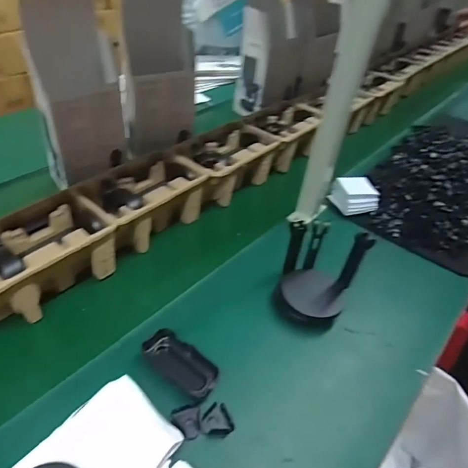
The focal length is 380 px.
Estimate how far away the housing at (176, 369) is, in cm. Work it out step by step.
Endpoints: (147, 338), (213, 389)
Physical size ≈ 11.3 cm
Size in pixels = √((213 − 147)² + (389 − 338)²) = 83 px
Distance = focal length × physical size / size in pixels = 380 × 11.3 / 83 = 51.7 cm
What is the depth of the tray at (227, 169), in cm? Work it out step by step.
Endpoints: (205, 189), (279, 142)
Physical size ≈ 19.8 cm
Size in pixels = √((279 − 205)² + (189 − 142)²) = 88 px
Distance = focal length × physical size / size in pixels = 380 × 19.8 / 88 = 85.5 cm
